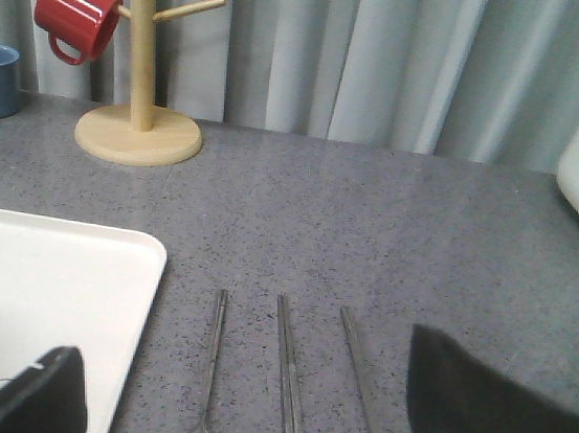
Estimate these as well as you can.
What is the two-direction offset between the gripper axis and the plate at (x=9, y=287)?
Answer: The gripper should go 7.1 in left and 4.0 in down.
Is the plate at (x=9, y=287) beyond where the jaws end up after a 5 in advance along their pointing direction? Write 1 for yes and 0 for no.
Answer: 1
